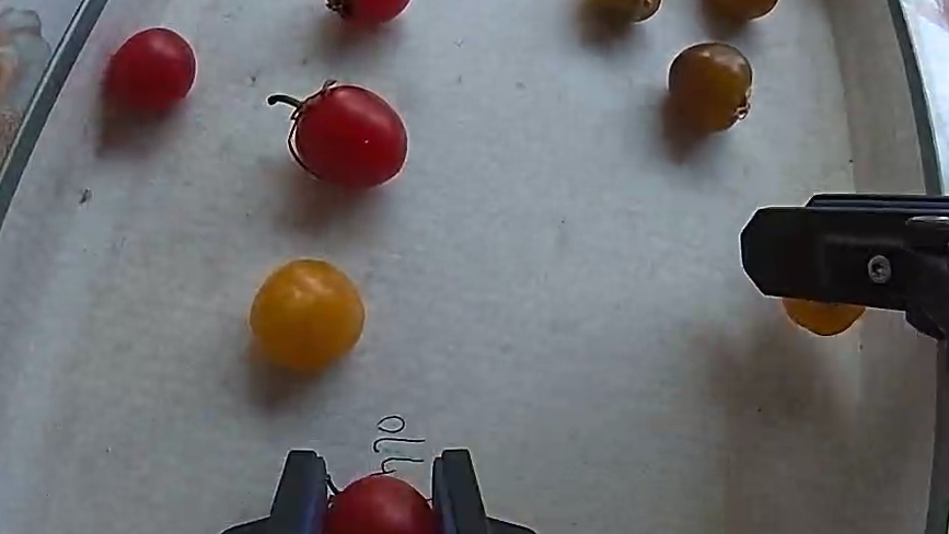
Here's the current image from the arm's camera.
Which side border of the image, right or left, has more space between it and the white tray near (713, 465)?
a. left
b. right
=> a
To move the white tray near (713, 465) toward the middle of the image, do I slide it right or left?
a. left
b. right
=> a
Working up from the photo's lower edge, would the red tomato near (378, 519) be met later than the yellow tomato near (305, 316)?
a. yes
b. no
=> b
